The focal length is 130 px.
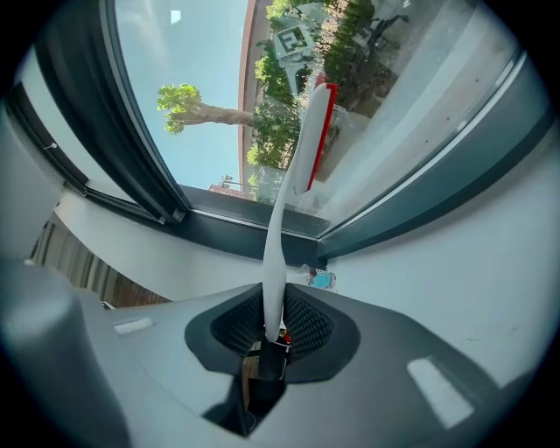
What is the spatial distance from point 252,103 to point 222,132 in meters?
0.092

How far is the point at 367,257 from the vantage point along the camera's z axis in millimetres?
307

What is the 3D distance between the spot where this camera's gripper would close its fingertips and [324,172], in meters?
0.243

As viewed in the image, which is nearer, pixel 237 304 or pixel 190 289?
pixel 237 304

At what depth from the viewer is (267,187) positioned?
347 millimetres

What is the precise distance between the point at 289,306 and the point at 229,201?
16.04 inches

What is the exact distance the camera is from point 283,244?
52.2 cm

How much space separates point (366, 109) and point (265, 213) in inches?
15.44

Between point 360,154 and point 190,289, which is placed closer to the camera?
point 360,154

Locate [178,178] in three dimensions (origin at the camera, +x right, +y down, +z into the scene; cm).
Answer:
(-33.3, -13.4, 35.8)

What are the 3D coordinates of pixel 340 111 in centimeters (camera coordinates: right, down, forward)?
(8.8, -15.9, 15.1)

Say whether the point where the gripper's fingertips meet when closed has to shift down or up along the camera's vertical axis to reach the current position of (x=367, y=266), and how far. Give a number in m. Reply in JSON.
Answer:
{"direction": "down", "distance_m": 0.069}

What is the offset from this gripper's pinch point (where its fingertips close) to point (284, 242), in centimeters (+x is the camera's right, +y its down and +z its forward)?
(2.5, 3.9, 42.0)

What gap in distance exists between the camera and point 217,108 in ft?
0.573

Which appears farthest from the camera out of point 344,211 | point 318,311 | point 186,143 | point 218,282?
point 218,282

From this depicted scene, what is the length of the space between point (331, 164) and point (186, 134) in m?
0.315

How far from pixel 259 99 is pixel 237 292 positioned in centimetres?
24.3

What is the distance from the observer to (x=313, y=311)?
0.225ft

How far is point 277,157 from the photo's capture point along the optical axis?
0.848 ft

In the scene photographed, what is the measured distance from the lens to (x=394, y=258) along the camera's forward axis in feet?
0.747

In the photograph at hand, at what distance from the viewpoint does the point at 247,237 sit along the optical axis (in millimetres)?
501

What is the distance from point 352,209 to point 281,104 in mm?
310

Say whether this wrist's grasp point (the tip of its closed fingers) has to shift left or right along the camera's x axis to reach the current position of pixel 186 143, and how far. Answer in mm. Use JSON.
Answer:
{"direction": "left", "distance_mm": 213}

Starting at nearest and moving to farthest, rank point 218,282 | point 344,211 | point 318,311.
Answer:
point 318,311, point 344,211, point 218,282

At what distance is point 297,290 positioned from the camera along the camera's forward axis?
90 millimetres

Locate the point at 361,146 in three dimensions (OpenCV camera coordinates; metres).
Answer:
(0.142, -0.128, 0.192)

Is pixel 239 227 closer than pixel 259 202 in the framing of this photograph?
No
